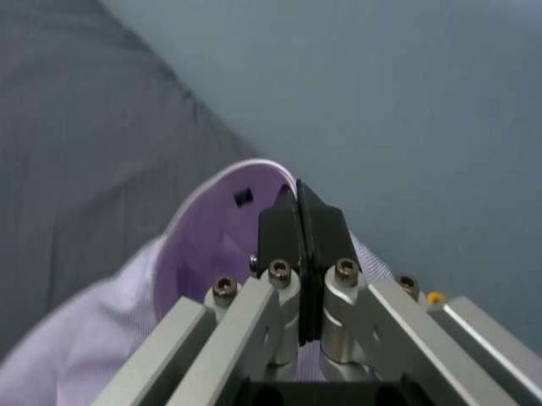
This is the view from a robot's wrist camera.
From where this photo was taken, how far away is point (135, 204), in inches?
16.7 in

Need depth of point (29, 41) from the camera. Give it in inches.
24.5 in

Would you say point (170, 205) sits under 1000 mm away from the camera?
yep

